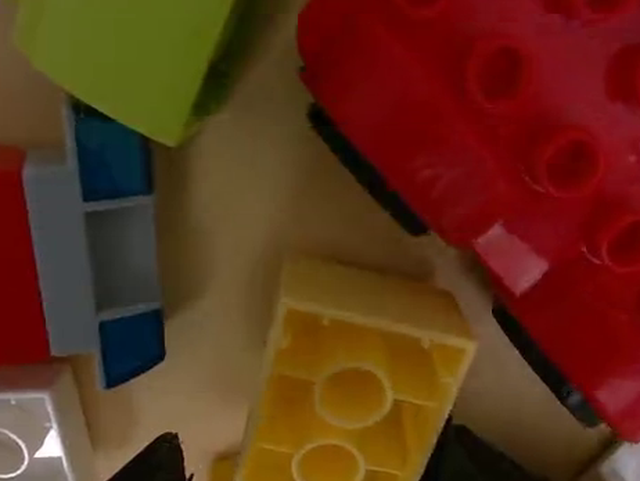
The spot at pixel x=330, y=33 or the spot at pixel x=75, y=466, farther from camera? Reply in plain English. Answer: Looks like the spot at pixel x=75, y=466.
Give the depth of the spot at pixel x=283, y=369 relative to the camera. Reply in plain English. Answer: Roughly 8.9 cm.
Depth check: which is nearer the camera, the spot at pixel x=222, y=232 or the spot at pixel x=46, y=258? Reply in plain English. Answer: The spot at pixel x=46, y=258 is closest.
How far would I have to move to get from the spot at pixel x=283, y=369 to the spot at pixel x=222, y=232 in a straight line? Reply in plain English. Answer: About 3.0 cm, straight-line.
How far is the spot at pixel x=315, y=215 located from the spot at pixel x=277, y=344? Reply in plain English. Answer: 2.7 cm
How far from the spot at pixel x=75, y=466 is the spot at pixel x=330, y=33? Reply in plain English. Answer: Best guess: 9.7 cm.
